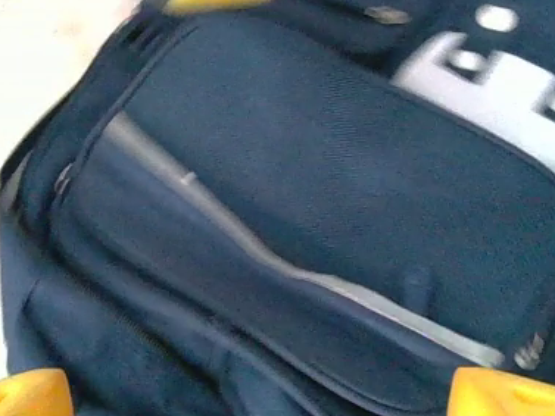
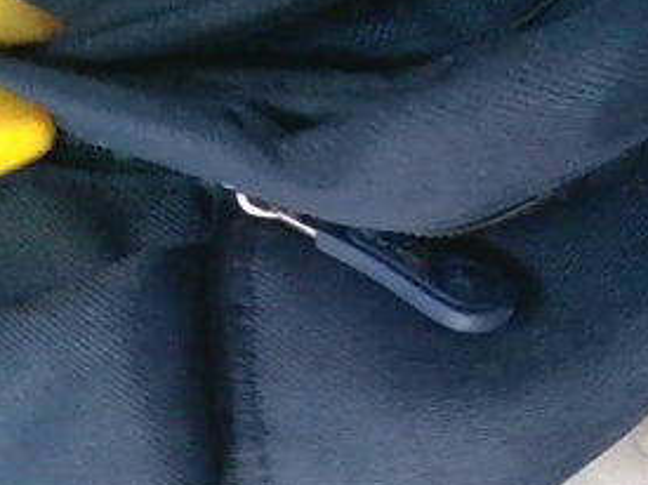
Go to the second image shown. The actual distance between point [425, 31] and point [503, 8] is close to one centimetre.
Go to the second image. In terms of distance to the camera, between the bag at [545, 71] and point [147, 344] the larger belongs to point [147, 344].
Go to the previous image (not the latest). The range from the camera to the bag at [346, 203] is twenty-eight centimetres.
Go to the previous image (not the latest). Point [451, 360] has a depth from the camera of twenty-five centimetres.
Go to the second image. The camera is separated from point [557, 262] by thirteen centimetres.
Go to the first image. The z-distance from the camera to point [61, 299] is twenty-seven centimetres.
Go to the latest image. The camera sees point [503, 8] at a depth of thirteen centimetres.
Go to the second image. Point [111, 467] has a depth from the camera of fourteen centimetres.
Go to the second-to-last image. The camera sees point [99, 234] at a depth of twenty-nine centimetres.
